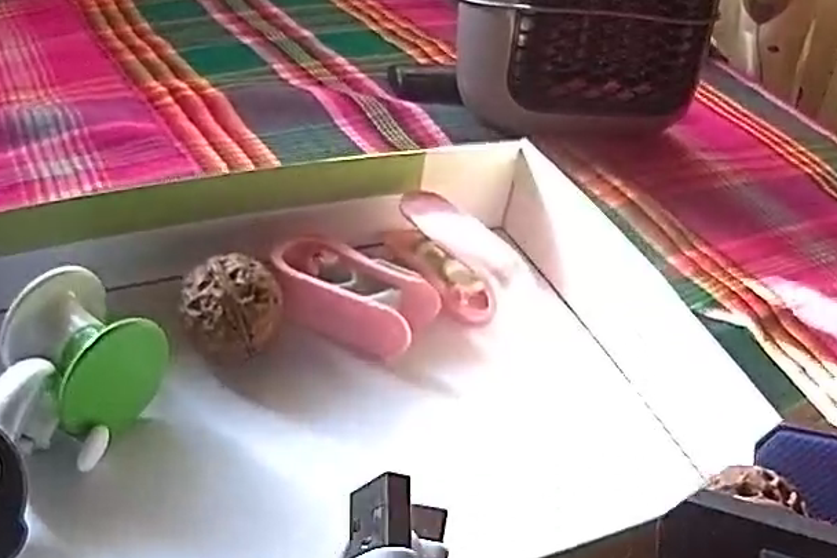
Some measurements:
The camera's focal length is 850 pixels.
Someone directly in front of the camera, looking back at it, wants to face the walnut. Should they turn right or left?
Right
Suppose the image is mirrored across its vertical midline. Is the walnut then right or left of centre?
Right
